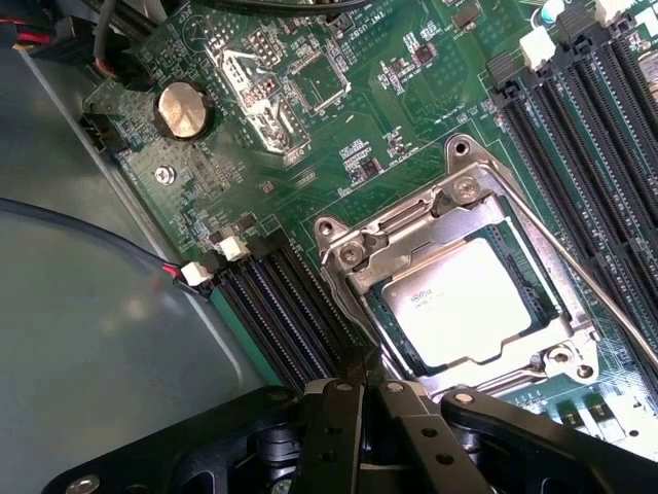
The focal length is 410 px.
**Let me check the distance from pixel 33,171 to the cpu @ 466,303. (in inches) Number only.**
6.2

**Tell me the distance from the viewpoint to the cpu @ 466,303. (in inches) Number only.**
5.7

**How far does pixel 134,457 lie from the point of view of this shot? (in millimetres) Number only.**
80

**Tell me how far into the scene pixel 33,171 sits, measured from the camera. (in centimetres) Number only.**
13.6

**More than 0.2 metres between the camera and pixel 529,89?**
no

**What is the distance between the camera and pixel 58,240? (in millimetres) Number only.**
132

